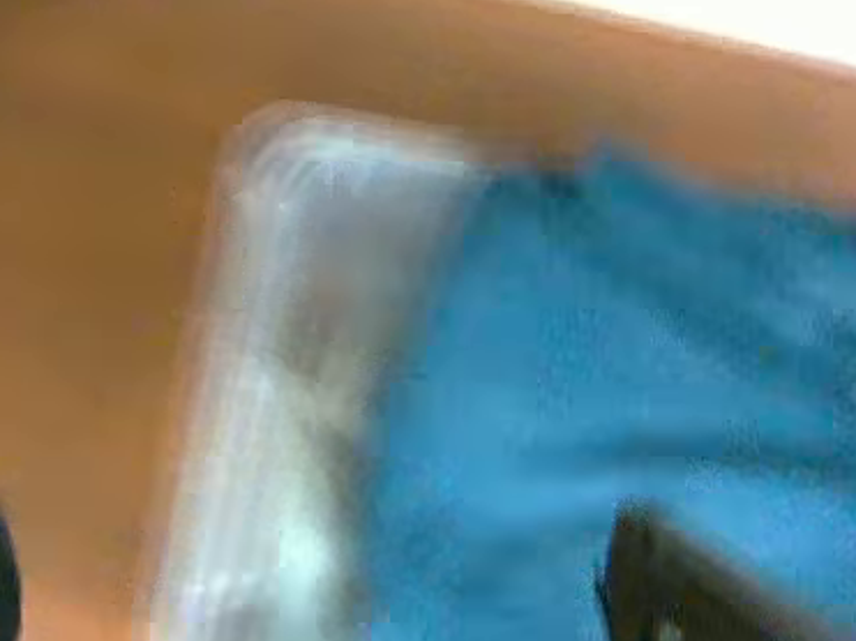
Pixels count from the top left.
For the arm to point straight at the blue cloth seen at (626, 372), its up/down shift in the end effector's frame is 8.9 cm down.
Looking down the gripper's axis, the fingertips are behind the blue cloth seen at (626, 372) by 17.8 cm.
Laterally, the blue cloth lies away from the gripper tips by 12.1 cm right.
